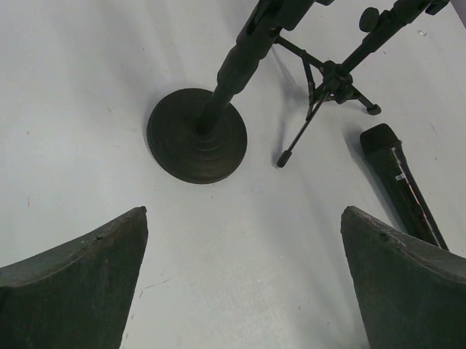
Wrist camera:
Left or right of the gripper: the black microphone?
Options: right | left
-> right
Does the end effector have to travel left to line up with the round-base stand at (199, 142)?
Options: Yes | No
-> Yes
How far is it, along the gripper's heading, from the fingertips to the black microphone?
Options: 18 mm | 173 mm | 39 mm | 82 mm
-> 173 mm
Along the approach vector, what's the offset from the TCP to the round-base stand?
Options: 260 mm | 168 mm
-> 168 mm
